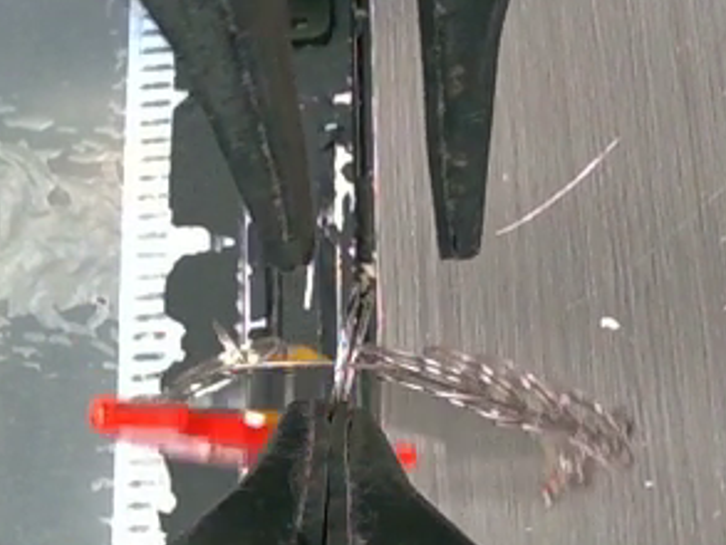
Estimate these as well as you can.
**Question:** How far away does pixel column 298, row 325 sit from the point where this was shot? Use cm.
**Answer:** 50.0 cm

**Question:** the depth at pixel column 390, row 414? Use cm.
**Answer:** 48.3 cm

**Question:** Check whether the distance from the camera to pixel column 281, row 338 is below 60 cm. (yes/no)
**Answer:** yes

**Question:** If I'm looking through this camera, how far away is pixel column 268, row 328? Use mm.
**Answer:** 502 mm

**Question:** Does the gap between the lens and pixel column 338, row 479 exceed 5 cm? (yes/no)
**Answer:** yes

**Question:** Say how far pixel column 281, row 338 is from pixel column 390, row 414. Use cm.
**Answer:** 6.8 cm

